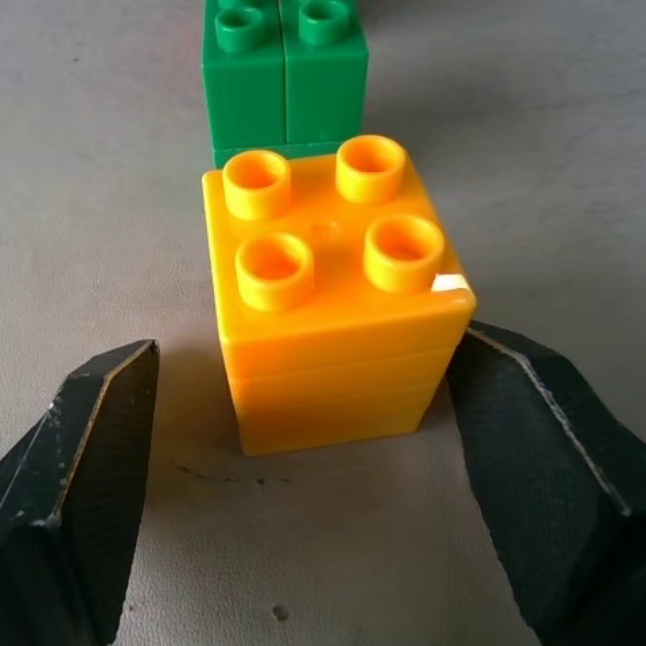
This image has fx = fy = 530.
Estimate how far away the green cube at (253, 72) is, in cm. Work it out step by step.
Physical size ≈ 1.6 cm
Edge pixels: (202, 75), (283, 71)
Size in pixels = √((283 - 202)² + (75 - 71)²) = 81 px
Distance = focal length × physical size / size in pixels = 530 × 1.6 / 81 = 10.5 cm
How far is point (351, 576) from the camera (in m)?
0.083
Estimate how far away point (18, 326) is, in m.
0.111
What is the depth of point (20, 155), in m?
0.141
